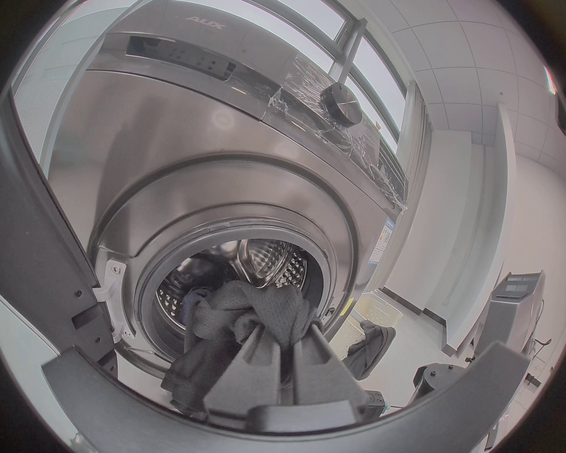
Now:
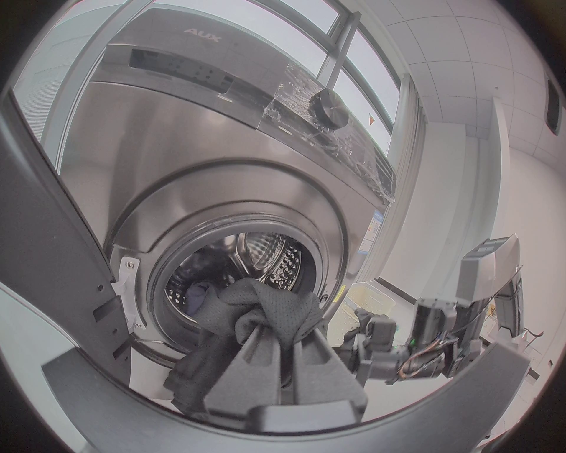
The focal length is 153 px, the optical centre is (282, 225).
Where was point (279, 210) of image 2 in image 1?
[284, 214]
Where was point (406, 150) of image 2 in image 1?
[412, 158]
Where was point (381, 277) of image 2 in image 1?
[386, 287]
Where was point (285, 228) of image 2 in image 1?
[290, 235]
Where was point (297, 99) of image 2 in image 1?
[306, 91]
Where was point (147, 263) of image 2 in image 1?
[135, 268]
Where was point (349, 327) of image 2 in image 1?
[353, 340]
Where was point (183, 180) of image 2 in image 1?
[174, 176]
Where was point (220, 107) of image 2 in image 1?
[222, 96]
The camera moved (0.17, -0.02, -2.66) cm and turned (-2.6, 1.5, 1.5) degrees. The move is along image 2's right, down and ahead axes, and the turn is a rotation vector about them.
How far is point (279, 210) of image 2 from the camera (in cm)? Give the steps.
Match in image 1: (284, 214)
Lens distortion: small
Corrected for the turn = (284, 214) rotated by (2.6, -1.5, -1.5) degrees = (280, 207)
Disparity in y = 207 - 210 = -3 px, too small to triangulate
Estimated depth ≈ 21.3 cm
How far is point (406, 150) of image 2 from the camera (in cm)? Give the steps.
Match in image 1: (412, 158)
Lens distortion: too large to triangulate
Estimated depth ≈ 138.8 cm
